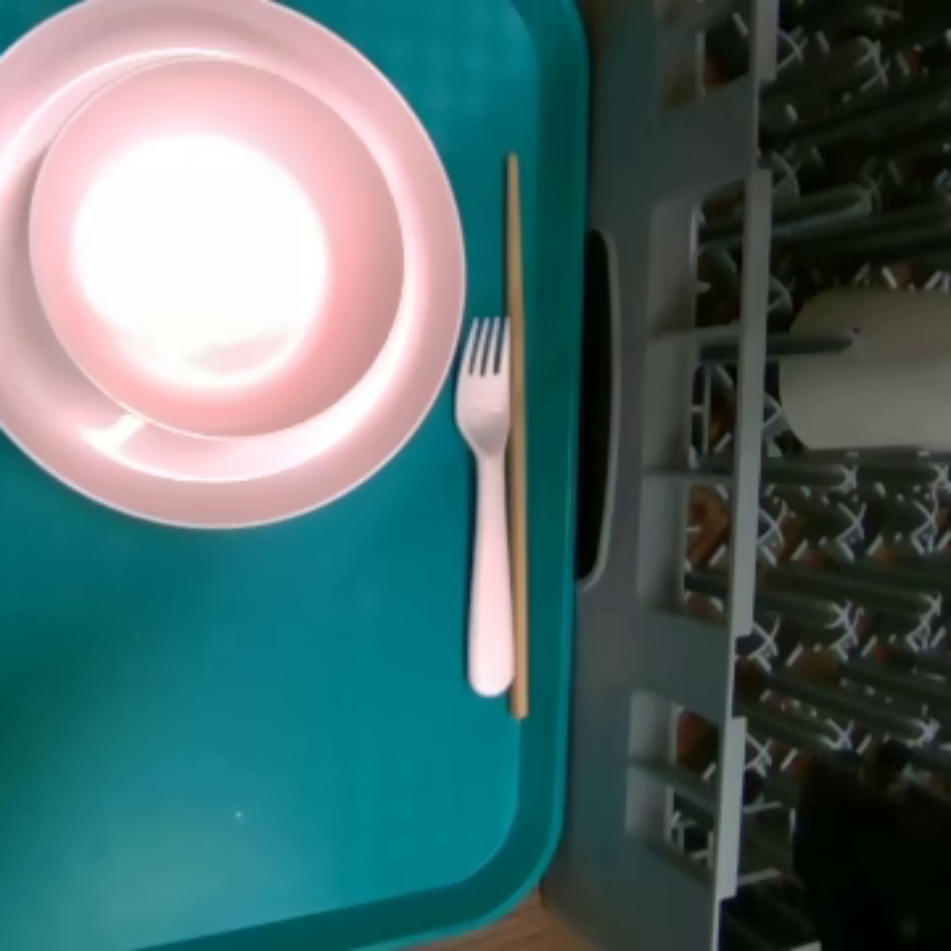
Question: Suppose the white cup seen at (x=878, y=373) and the fork seen at (x=490, y=532) swapped positions. From the camera's view, which side of the fork seen at (x=490, y=532) would the white cup seen at (x=878, y=373) sit on, right or left?
Answer: Left

Question: If the gripper's shell got scuffed by the chopstick seen at (x=513, y=318), which side, left or right in the camera's view, would the scuff most likely be on?
Answer: Right

Question: With image x growing to the right, if the target is the white cup seen at (x=878, y=373) and the gripper is at the fork seen at (x=490, y=532), is the error (target x minus gripper x) positive or negative?
Answer: Positive

